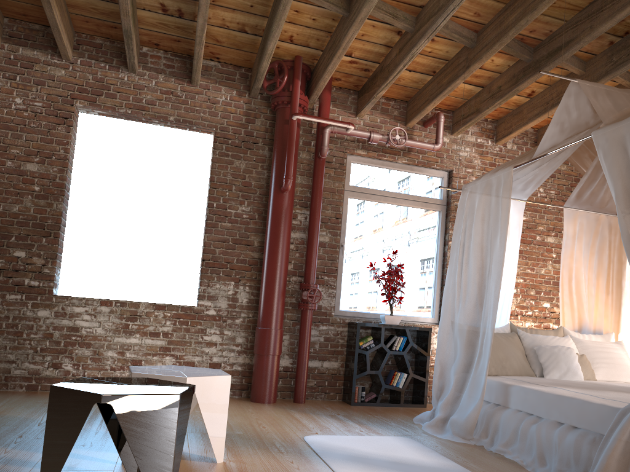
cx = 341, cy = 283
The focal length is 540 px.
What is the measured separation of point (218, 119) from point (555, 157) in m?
3.25

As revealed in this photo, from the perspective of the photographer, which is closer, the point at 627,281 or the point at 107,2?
the point at 107,2

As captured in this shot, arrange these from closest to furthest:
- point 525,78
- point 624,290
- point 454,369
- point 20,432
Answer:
point 20,432, point 454,369, point 525,78, point 624,290

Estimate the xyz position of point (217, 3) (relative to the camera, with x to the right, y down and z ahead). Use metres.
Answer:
(-1.06, -2.35, 4.56)

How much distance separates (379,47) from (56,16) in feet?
9.04

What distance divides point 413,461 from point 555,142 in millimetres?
2617

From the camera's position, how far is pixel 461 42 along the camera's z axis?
473 cm

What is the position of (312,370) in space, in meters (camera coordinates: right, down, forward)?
(-0.30, 0.92, 5.68)

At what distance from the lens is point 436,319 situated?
20.4 ft

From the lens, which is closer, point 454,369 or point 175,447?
point 175,447

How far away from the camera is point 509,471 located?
11.0 ft

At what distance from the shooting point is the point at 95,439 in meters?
3.34

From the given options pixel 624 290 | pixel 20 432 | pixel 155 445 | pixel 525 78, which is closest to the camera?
pixel 155 445

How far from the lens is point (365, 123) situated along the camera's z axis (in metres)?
5.99

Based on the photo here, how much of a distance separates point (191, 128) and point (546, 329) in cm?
467

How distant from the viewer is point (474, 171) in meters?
6.37

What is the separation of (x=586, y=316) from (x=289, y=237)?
116 inches

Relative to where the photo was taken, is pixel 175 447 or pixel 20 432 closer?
pixel 175 447

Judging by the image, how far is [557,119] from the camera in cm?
398

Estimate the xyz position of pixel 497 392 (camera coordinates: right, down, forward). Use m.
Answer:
(1.17, 0.82, 4.08)

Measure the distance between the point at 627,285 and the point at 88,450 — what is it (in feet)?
16.0

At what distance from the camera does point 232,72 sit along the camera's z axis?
5.57 m

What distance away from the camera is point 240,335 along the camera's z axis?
5.47m
